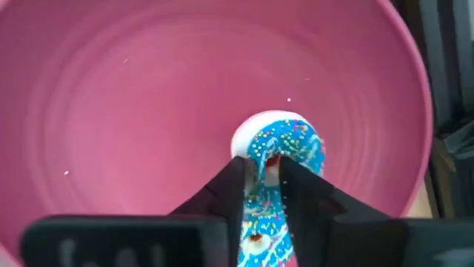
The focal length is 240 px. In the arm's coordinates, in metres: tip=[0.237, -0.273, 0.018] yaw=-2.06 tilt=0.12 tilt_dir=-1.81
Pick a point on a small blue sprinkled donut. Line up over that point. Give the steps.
Small blue sprinkled donut: pixel (278, 160)
Going straight down, the gripper lands at: (259, 173)
Offset right in the picture ≈ 0.007 m
Offset up in the picture ≈ 0.008 m
Picture right, in the arm's axes = (cos(yaw), sin(yaw)) = (cos(-2.06), sin(-2.06)) = (-0.470, -0.883)
Picture up, in the arm's axes = (-sin(yaw), cos(yaw)) = (0.883, -0.470)
Move = offset right × picture right + offset up × picture up = 0.007 × (-0.470, -0.883) + 0.008 × (0.883, -0.470) = (0.004, -0.010) m
Target = tip + move = (0.237, -0.273) + (0.004, -0.010) = (0.241, -0.283) m
Length of the move = √(0.004² + (-0.010)²) = 0.011 m
Lined up before the move (within 0.02 m)? 0.011 < 0.02, so yes
